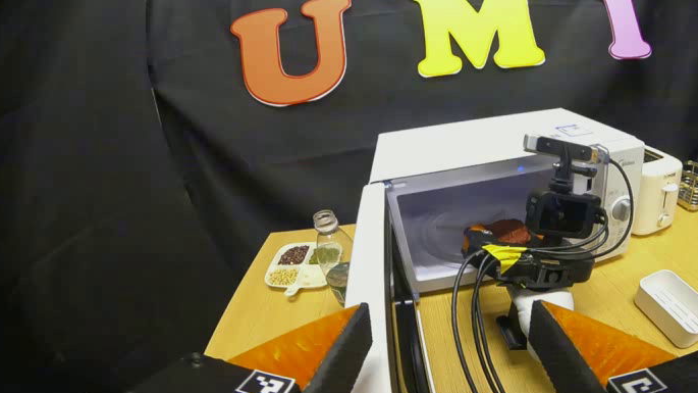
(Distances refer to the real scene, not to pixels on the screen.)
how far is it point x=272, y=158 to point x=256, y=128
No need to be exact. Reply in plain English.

Estimated: 95 mm.

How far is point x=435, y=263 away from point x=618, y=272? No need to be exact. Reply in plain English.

313 mm

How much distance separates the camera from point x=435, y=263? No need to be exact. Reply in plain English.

It's about 522 mm away.

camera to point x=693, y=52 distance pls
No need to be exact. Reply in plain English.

492 mm, roughly.

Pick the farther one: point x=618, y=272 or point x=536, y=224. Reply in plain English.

point x=618, y=272

